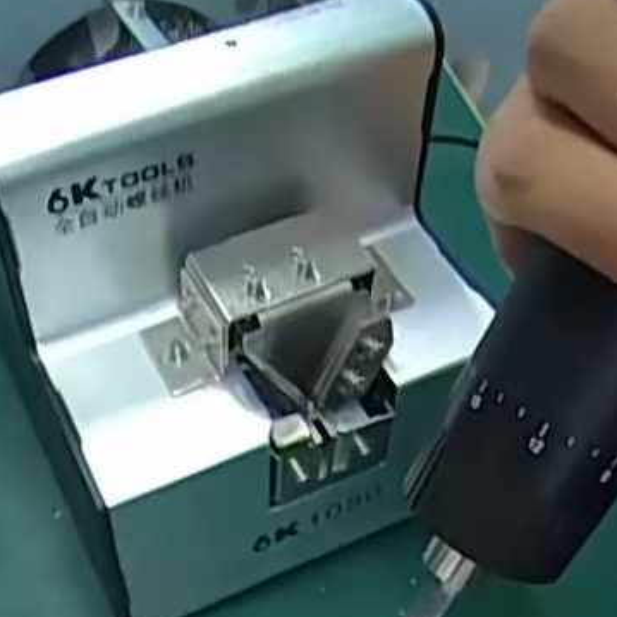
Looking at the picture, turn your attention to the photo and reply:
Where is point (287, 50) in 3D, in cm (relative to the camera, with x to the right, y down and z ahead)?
(-0.6, -6.5, 25.7)

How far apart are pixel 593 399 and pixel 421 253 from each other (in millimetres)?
137

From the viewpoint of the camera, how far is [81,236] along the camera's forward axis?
25.1 cm

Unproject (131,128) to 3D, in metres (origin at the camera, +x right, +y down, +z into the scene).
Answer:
(-0.042, -0.043, 0.240)

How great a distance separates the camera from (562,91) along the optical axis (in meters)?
0.17

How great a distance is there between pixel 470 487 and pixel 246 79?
0.385 feet

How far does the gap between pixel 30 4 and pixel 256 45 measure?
8.2 centimetres

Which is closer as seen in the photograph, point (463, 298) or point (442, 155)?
point (463, 298)

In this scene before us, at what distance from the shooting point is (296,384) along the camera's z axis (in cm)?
26.6

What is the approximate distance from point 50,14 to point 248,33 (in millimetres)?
79

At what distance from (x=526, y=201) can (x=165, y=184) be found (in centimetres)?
11.2

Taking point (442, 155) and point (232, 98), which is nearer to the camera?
point (232, 98)

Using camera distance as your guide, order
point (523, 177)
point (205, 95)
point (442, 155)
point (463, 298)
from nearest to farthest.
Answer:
point (523, 177) < point (205, 95) < point (463, 298) < point (442, 155)

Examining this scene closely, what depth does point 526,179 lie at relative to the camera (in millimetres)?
168

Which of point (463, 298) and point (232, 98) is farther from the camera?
point (463, 298)

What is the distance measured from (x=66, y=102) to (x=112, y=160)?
18mm

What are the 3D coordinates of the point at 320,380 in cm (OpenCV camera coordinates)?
(0.3, 1.9, 26.9)

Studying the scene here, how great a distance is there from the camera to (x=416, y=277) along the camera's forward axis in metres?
0.30

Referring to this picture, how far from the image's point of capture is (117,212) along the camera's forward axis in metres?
0.25

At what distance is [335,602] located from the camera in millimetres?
313

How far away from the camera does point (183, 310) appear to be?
0.27 meters

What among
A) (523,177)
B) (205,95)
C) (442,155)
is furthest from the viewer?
(442,155)

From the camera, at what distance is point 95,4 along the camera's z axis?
30.4 cm
